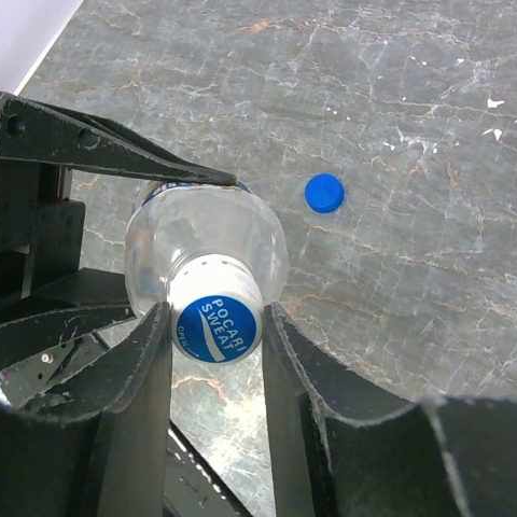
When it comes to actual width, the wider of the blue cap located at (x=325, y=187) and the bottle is the bottle.
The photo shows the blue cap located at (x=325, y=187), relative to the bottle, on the right.
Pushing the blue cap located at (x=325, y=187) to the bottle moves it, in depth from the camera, closer
